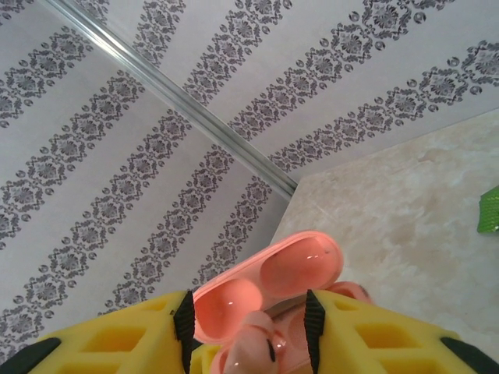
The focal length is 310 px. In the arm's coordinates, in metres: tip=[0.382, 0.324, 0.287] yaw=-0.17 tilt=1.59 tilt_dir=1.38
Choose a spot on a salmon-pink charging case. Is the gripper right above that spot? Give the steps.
Salmon-pink charging case: pixel (302, 262)
Where the gripper would land: (301, 337)
Gap right in the picture ≈ 0.013 m
Gap up in the picture ≈ 0.018 m
Picture right, in the arm's axes = (cos(yaw), sin(yaw)) = (cos(-0.17), sin(-0.17)) = (0.986, -0.169)
Picture up, in the arm's axes = (-sin(yaw), cos(yaw)) = (0.169, 0.986)
Move = gap right × picture right + gap up × picture up = 0.013 × (0.986, -0.169) + 0.018 × (0.169, 0.986) = (0.016, 0.016) m
Target = tip + move = (0.382, 0.324) + (0.016, 0.016) = (0.398, 0.340) m
Length of the move = √(0.016² + 0.016²) = 0.023 m
Lined up (within 0.02 m)? 0.023 ≥ 0.02, so no
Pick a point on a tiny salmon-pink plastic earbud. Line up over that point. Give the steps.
Tiny salmon-pink plastic earbud: pixel (252, 352)
Where the gripper would land: (301, 337)
Gap right in the picture ≈ -0.010 m
Gap up in the picture ≈ -0.005 m
Picture right, in the arm's axes = (cos(yaw), sin(yaw)) = (cos(-0.17), sin(-0.17)) = (0.986, -0.169)
Picture up, in the arm's axes = (-sin(yaw), cos(yaw)) = (0.169, 0.986)
Move = gap right × picture right + gap up × picture up = -0.010 × (0.986, -0.169) + (-0.005) × (0.169, 0.986) = (-0.011, -0.003) m
Target = tip + move = (0.382, 0.324) + (-0.011, -0.003) = (0.371, 0.321) m
Length of the move = √((-0.011)² + (-0.003)²) = 0.011 m
Lined up to begin with (within 0.02 m)? 0.011 < 0.02, so yes
